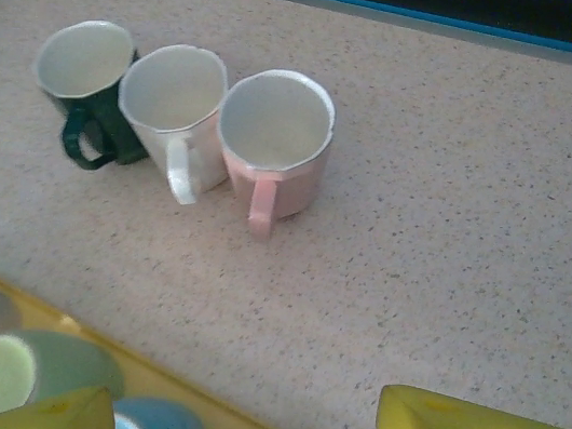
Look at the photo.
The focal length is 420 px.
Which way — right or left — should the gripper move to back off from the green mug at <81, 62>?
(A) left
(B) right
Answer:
B
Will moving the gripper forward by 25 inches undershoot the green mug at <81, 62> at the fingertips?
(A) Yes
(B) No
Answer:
B
